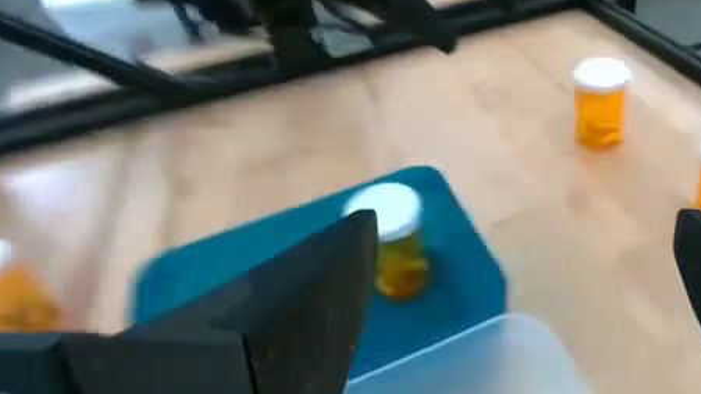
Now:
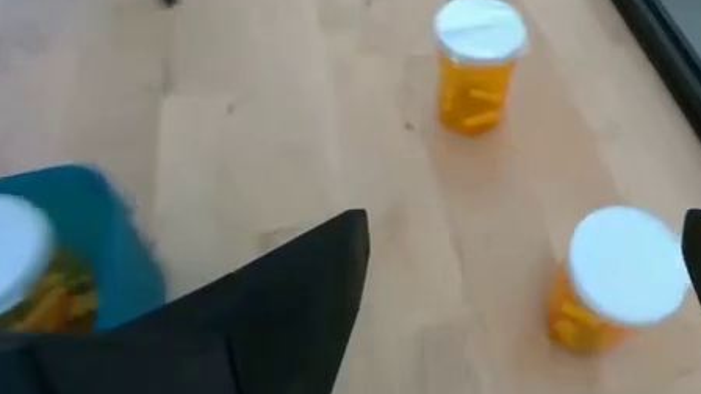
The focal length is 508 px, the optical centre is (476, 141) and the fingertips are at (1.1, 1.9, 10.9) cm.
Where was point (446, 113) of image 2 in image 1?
[585, 139]
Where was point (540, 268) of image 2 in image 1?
[680, 205]
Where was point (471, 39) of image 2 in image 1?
[596, 77]
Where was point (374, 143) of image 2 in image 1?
[544, 164]
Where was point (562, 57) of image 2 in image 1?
[650, 102]
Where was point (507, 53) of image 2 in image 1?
[623, 81]
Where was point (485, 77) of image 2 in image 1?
[607, 107]
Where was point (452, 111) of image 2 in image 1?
[590, 137]
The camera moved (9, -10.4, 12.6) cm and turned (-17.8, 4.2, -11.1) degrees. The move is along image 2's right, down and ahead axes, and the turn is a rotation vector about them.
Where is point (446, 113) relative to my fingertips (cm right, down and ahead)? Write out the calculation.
Same point in image 1: (585, 139)
Lens distortion: small
Corrected for the turn = (585, 139) rotated by (17.8, -4.2, 11.1) degrees = (564, -4)
Disparity in x = 564 − 446 = 118 px
Pixels from centre = 564 − 476 = 88 px
Depth = (focal length × move right − pixels from centre × move ahead) / disparity = (508 × 9 − 88 × 12.6) / 118 = (4572 − 1108.8) / 118 = 3463.2 / 118 = 29.3 cm
Right of the camera = (x − centre x) × depth / focal length = (446 − 476) × 29.3 / 508 = -1.7 cm
Down from the camera = (y − centre y) × depth / focal length = (113 − 141) × 29.3 / 508 = -1.6 cm
Offset = (right, down, depth) − fingertips = (-1.7, -1.6, 29.3) − (1.1, 1.9, 10.9) = (-2.8, -3.5, 18.4) cm
Would the fingertips close on that exact spot? no
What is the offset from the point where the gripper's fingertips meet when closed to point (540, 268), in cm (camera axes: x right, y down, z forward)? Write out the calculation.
Same point in image 1: (680, 205)
Lens distortion: small
Corrected for the turn = (680, 205) rotated by (17.8, -4.2, 11.1) degrees = (637, 81)
Disparity in y = 81 − 268 = -187 px
Pixels from centre = 81 − 141 = -60 px
Depth = (focal length × move down − pixels from centre × move ahead) / disparity = (508 × (-10.4) − (-60) × 12.6) / (-187) = (-5283.2 − (-756)) / (-187) = -4527.2 / (-187) = 24.2 cm
Right of the camera = (x − centre x) × depth / focal length = (540 − 476) × 24.2 / 508 = 3.0 cm
Down from the camera = (y − centre y) × depth / focal length = (268 − 141) × 24.2 / 508 = 6.0 cm
Offset = (right, down, depth) − fingertips = (3.0, 6.0, 24.2) − (1.1, 1.9, 10.9) = (1.9, 4.1, 13.3) cm
Would the fingertips close on that exact spot? no
